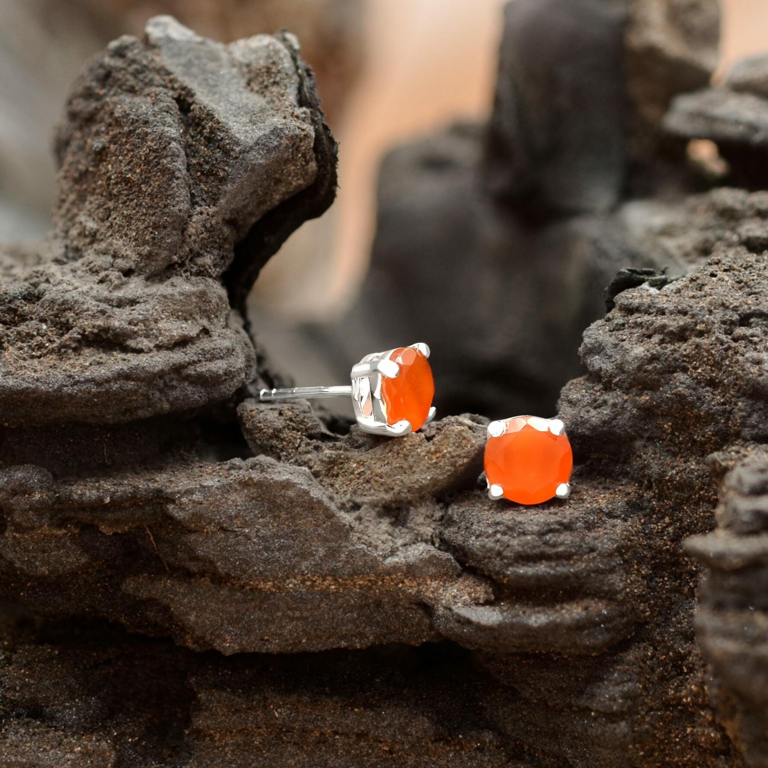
The carnelian stud earring at 382,391: how wide?
=> 0.6cm
How far is the silver prong setting at 385,428 to the faceted round gemstone at 528,461?
=> 1.1cm
